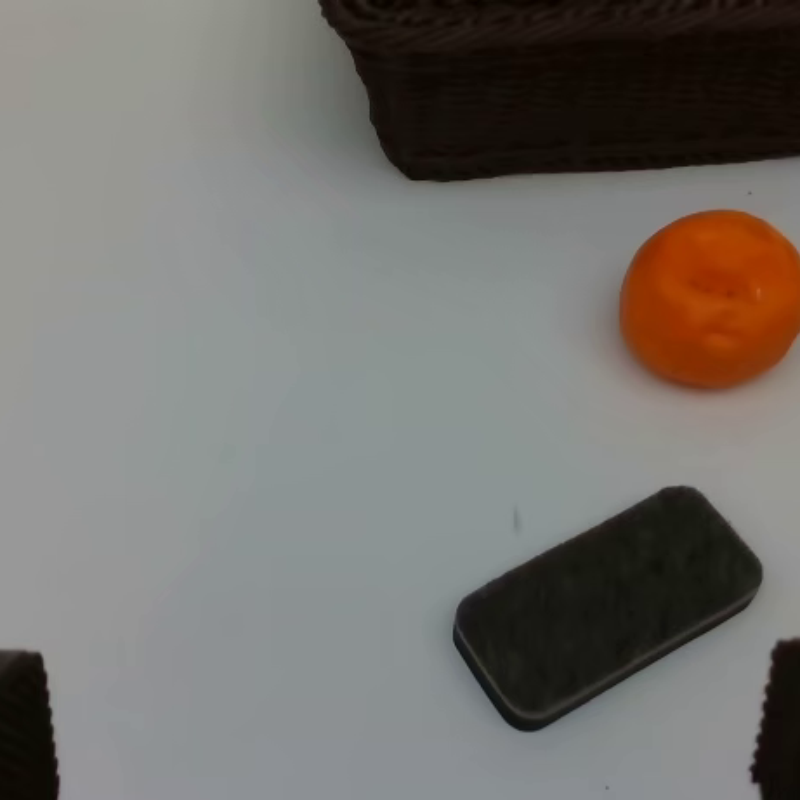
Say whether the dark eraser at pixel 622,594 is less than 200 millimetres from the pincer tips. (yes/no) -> no
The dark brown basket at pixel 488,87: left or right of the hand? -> right
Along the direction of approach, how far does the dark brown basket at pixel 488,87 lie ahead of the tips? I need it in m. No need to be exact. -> 0.38 metres
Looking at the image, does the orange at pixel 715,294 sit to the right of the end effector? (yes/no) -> yes
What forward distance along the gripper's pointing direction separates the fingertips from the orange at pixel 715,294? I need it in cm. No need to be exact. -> 31 centimetres
